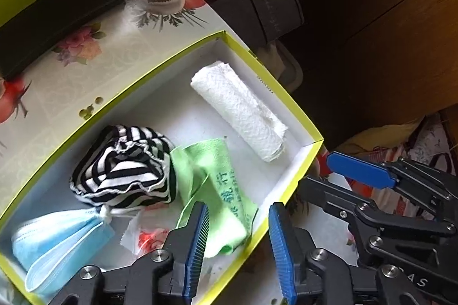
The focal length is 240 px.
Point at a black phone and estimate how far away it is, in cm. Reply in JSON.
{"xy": [54, 19], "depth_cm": 16.7}
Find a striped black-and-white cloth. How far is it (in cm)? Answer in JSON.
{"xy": [124, 167], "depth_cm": 15.2}
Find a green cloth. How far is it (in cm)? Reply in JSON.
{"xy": [222, 194], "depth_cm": 17.9}
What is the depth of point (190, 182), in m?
0.147
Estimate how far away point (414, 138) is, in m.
0.906
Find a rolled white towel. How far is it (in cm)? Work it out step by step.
Pixel: (238, 111)
Endpoints: (202, 67), (282, 151)
Apparent size = √((282 − 202)² + (151 − 67)²) = 116 px
Actual size ≈ 10.3 cm
Distance = focal length × actual size ÷ apparent size = 240 × 10.3 ÷ 116 = 21.3 cm
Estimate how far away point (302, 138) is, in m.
0.252
